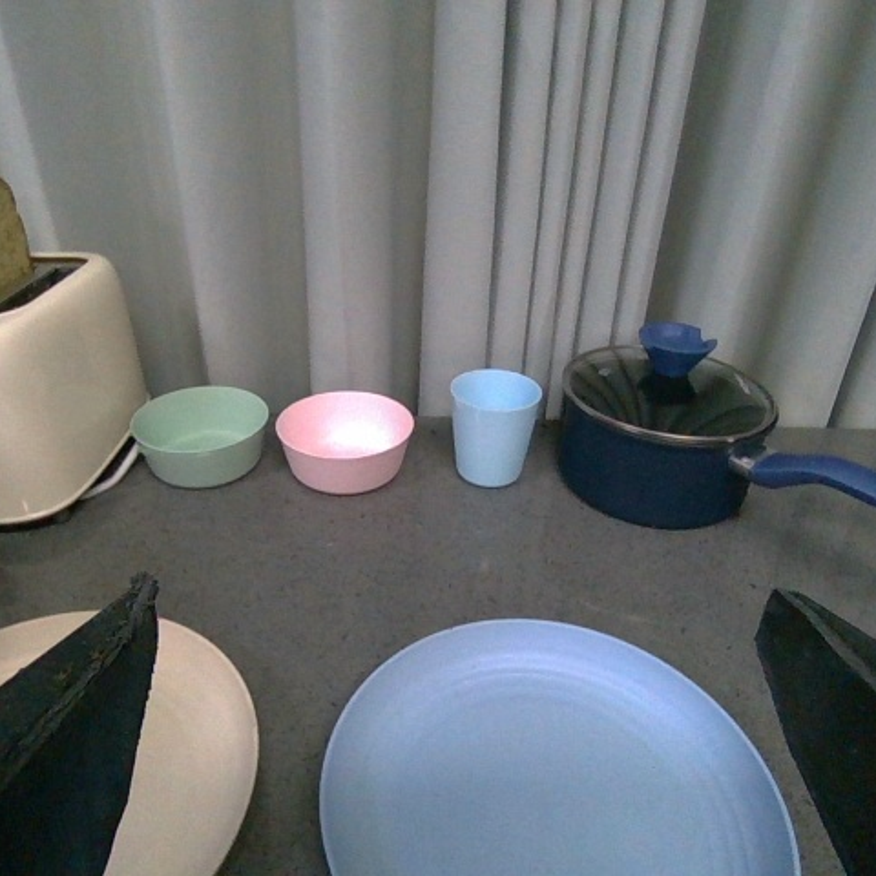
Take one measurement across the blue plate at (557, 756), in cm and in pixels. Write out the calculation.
Physical size ≈ 22.0 cm
Opposite edges: (327, 747), (754, 747)
Size in the image = 754 - 327 = 427 px
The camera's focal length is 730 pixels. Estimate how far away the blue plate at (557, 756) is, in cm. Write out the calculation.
Depth = focal length · physical size / size in the image = 730 · 22.0 / 427 = 37.6 cm
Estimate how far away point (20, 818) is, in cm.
6.9
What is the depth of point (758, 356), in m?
0.719
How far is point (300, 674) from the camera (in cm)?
44.5
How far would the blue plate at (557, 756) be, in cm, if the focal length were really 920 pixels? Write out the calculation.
Depth = focal length · physical size / size in the image = 920 · 22.0 / 427 = 47.4 cm
